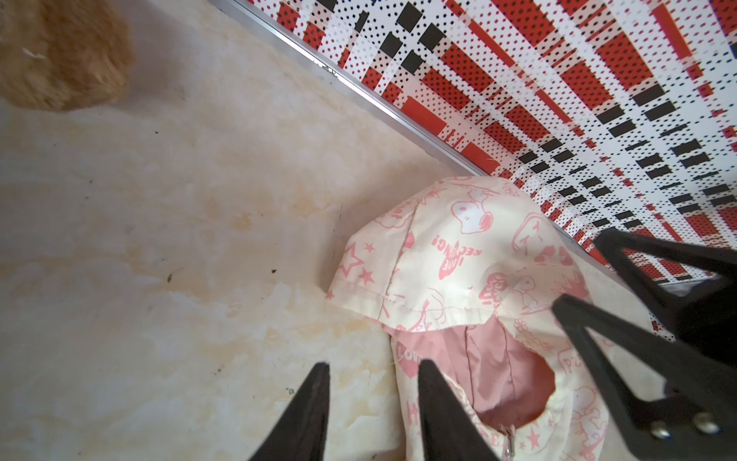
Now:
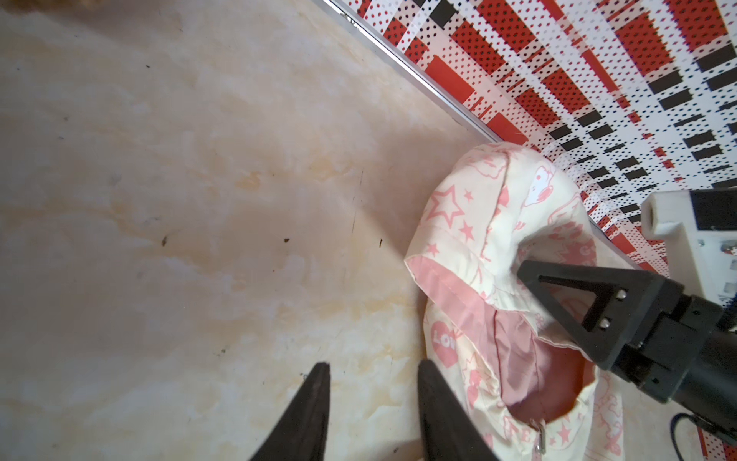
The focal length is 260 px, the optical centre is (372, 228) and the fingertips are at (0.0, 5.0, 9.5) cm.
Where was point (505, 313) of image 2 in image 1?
[477, 327]
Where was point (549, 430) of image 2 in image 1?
[519, 434]
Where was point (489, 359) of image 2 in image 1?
[455, 371]
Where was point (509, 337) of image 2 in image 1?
[481, 348]
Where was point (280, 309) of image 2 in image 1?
[268, 332]
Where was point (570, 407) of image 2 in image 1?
[539, 414]
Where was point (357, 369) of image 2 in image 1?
[338, 383]
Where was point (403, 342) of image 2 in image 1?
[380, 357]
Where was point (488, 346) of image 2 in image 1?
[459, 358]
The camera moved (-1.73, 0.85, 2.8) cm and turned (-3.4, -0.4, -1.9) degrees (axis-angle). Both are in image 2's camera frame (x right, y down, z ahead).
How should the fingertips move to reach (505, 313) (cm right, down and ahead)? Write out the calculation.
Same point in image 1: (477, 327)
Lens distortion: small
With the camera's turn undone = (477, 327) rotated by (3.4, 0.4, 1.9) degrees = (474, 313)
Parallax in x = 474 − 505 = -31 px
Pixels from centre = 474 − 372 = 102 px
Depth = (focal length × move right − pixels from centre × move ahead) / parallax = (260 × (-1.73) − 102 × 2.8) / (-31) = (-449.8 − 285.6) / (-31) = -735.4 / (-31) = 23.7 cm
Right of the camera ≈ 12.1 cm
Down from the camera ≈ 7.3 cm
From the fingertips = (right, down, depth) − fingertips = (12.1, 7.3, 23.7) − (0.0, 5.0, 9.5) = (12.1, 2.3, 14.2) cm
Between the fingers? no
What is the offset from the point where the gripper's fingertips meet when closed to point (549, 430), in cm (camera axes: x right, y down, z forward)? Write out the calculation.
Same point in image 1: (519, 434)
Lens distortion: small
With the camera's turn undone = (519, 434) rotated by (3.4, 0.4, 1.9) degrees = (508, 415)
Parallax in x = 508 − 549 = -41 px
Pixels from centre = 508 − 372 = 136 px
Depth = (focal length × move right − pixels from centre × move ahead) / parallax = (260 × (-1.73) − 136 × 2.8) / (-41) = (-449.8 − 380.8) / (-41) = -830.6 / (-41) = 20.3 cm
Right of the camera ≈ 13.9 cm
Down from the camera ≈ 14.8 cm
From the fingertips = (right, down, depth) − fingertips = (13.9, 14.8, 20.3) − (0.0, 5.0, 9.5) = (13.9, 9.8, 10.8) cm
Between the fingers? no
